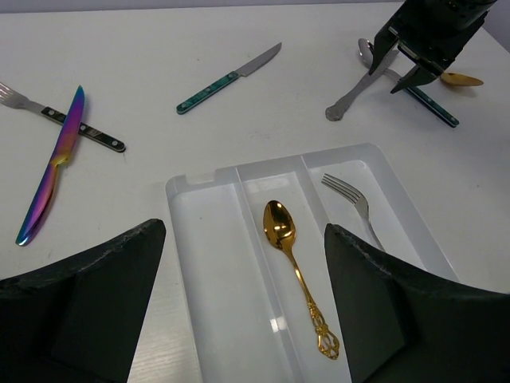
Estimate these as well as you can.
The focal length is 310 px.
The lateral offset of the white tray @ (x=253, y=333) from the gripper fingertips is 5 millimeters to the right.
The dark-handled fork @ (x=11, y=99) lies to the gripper's left.
Relative to the jaws, the side-to-side position of the iridescent purple knife @ (x=62, y=151) is 217 millimeters to the left.
